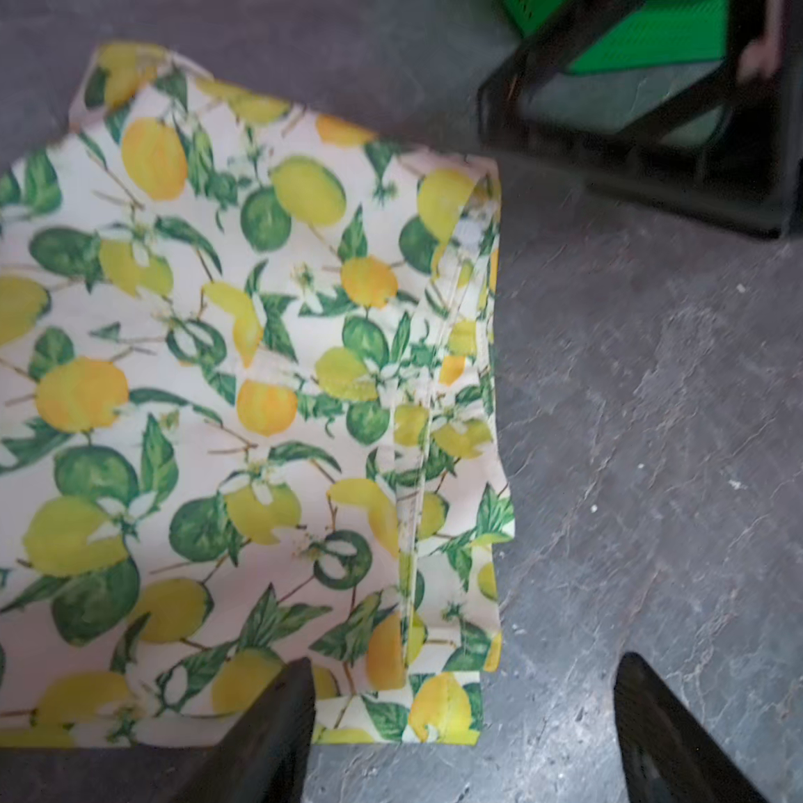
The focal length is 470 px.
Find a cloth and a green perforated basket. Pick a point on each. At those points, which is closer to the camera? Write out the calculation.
Cloth: pixel (188, 485), depth: about 15.5 cm
Green perforated basket: pixel (675, 30), depth: about 33.4 cm
Depths: 15.5 < 33.4
Closer to the camera: cloth
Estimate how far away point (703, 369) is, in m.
0.284
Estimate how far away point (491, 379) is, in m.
0.222
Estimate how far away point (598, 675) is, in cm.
19.9
